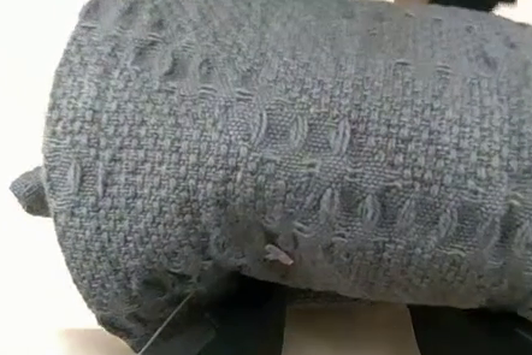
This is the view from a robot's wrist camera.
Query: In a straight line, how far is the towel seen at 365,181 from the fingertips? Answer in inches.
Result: 1.9 in
